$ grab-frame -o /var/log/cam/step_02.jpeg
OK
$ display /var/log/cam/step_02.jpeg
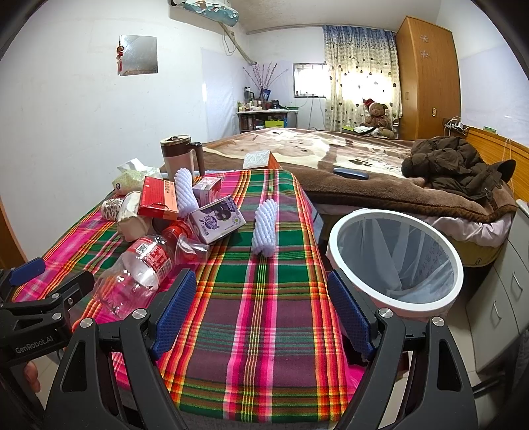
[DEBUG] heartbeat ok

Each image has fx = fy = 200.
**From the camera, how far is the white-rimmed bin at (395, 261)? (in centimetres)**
Its depth is about 36.2 cm.

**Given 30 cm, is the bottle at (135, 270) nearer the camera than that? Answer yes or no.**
yes

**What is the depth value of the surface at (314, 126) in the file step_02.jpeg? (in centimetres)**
Maybe 251.8 cm.

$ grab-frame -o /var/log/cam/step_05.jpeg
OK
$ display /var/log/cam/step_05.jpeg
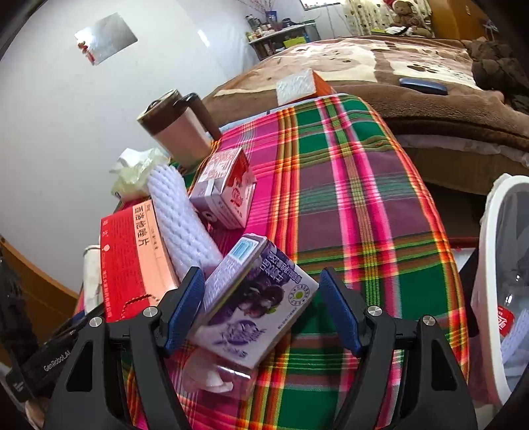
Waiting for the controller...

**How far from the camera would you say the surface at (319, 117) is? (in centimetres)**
Its depth is about 26.4 cm.

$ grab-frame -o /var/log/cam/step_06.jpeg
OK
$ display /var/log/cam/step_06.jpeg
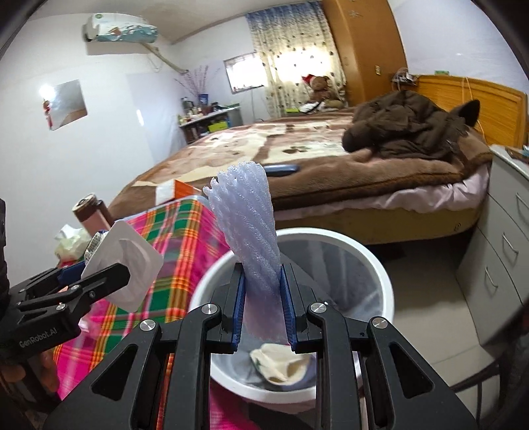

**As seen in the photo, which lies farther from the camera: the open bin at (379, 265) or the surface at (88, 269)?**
The open bin at (379, 265) is the farther one.

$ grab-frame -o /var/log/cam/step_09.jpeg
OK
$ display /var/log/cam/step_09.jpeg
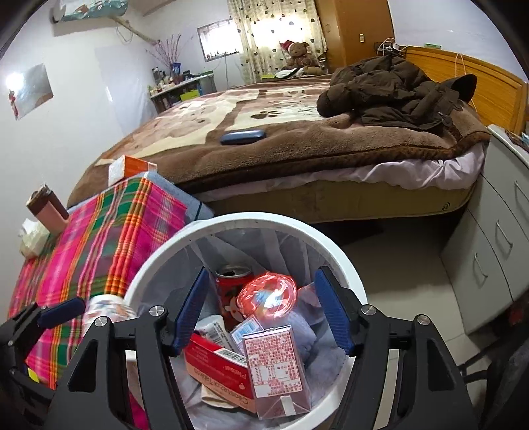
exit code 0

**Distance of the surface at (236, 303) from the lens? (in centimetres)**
It's roughly 23.0 cm from the lens.

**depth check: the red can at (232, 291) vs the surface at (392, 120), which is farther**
That would be the surface at (392, 120).

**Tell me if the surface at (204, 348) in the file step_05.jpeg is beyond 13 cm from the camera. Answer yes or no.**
no

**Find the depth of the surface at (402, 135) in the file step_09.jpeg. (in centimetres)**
It's 41.1 cm away.

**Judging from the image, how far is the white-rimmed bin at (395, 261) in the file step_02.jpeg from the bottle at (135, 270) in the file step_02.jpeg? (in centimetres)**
Close to 46.2 cm.

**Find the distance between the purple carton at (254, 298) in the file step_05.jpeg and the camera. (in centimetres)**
It's 10.2 cm away.

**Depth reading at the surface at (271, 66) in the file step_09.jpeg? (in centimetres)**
The camera is 191.8 cm from the surface at (271, 66) in the file step_09.jpeg.

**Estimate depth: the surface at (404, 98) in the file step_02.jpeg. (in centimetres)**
Somewhere near 160.0 cm.

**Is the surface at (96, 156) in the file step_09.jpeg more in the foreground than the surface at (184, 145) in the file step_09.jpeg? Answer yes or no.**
no

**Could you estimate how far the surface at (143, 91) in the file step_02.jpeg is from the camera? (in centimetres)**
Around 119.3 cm.

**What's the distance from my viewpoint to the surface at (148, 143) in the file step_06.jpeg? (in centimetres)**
It's roughly 182.6 cm from the lens.

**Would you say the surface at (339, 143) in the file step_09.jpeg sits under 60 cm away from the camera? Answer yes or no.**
yes

